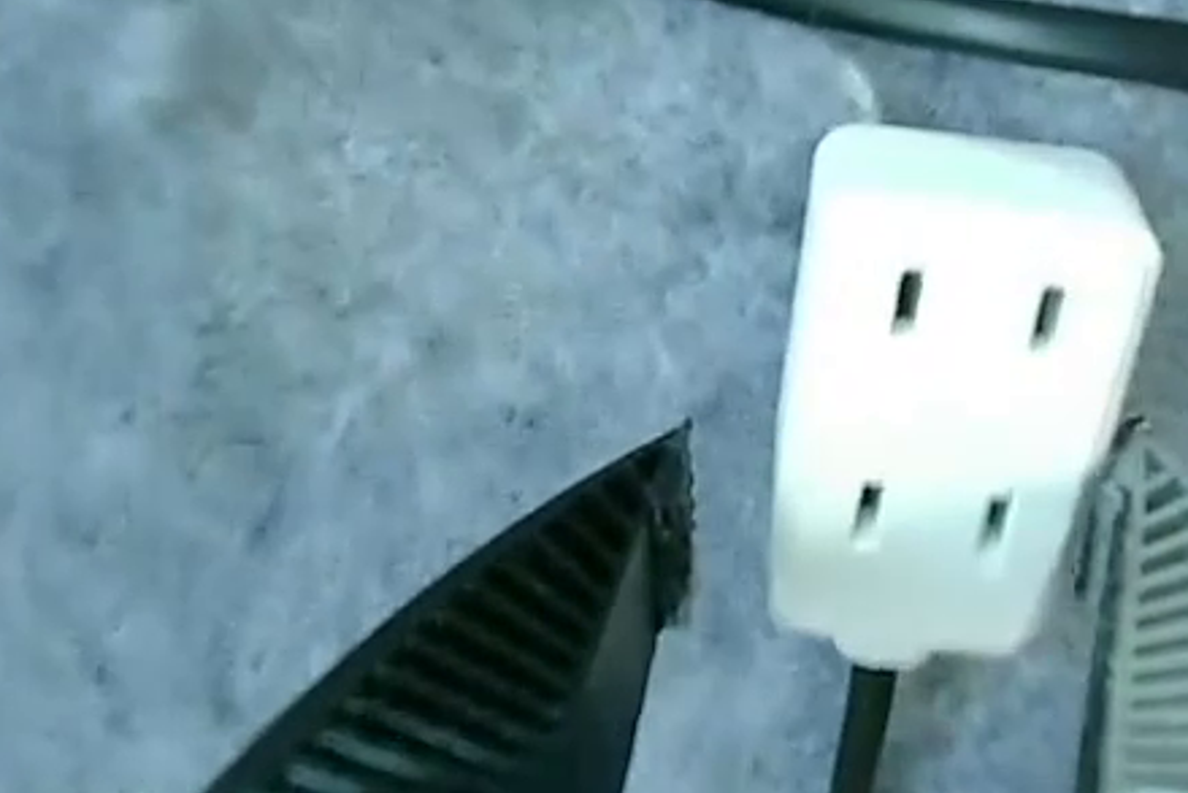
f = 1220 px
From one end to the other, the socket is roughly 2 inches.
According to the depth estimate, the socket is 4 inches from the camera.
